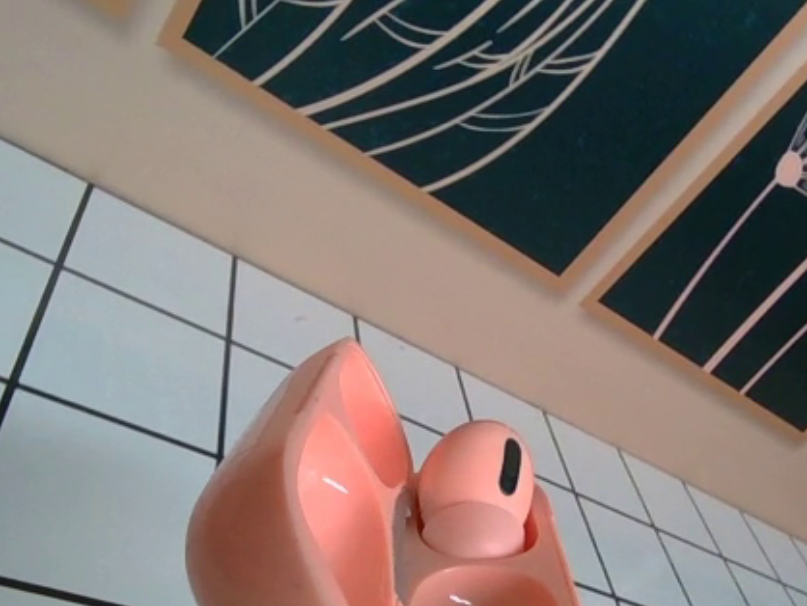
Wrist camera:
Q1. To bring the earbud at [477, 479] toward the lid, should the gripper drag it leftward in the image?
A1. Yes

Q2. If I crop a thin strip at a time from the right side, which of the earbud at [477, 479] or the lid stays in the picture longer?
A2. The lid

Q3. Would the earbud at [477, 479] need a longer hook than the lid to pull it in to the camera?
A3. Yes

